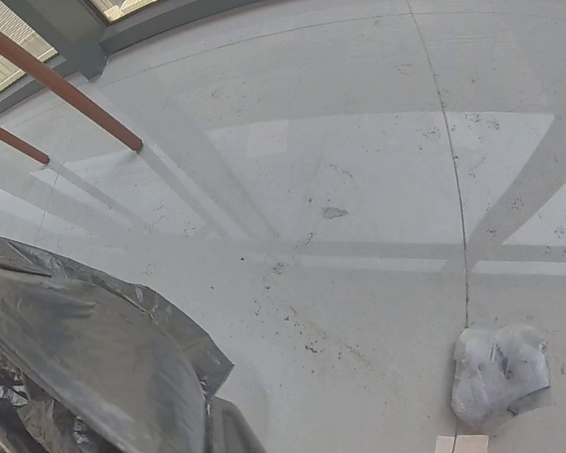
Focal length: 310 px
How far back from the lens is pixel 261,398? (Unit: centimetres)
The depth of pixel 261,398 is 33.9 cm.
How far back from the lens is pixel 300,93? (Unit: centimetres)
The depth of pixel 300,93 is 49.6 cm.
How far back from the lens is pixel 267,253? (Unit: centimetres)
The depth of pixel 267,253 is 40.7 cm.
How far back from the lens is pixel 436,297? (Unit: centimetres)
The depth of pixel 436,297 is 33.6 cm.
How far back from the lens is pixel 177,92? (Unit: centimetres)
The depth of pixel 177,92 is 58.5 cm.
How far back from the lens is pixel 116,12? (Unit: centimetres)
The depth of pixel 116,12 is 69.2 cm.
